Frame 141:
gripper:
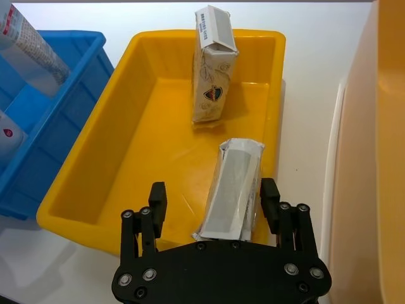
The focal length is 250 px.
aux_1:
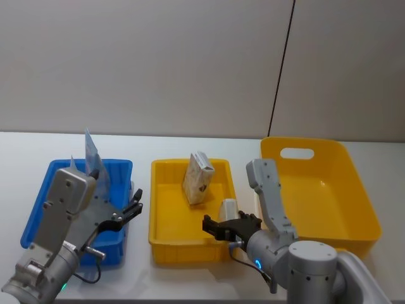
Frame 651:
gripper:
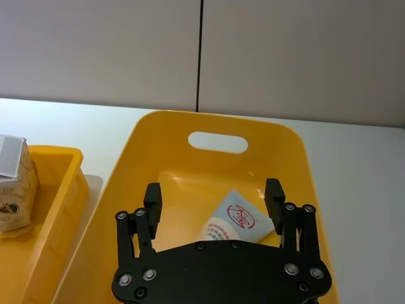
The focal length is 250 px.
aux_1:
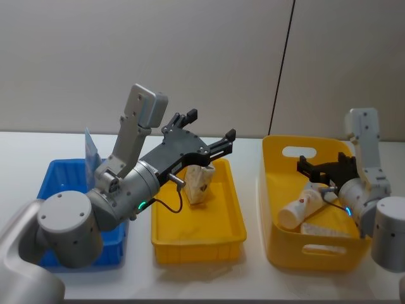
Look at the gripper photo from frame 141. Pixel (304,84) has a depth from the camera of 32 cm.
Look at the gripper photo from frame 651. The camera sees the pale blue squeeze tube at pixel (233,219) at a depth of 32 cm.
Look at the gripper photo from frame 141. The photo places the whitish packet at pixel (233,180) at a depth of 14 cm.
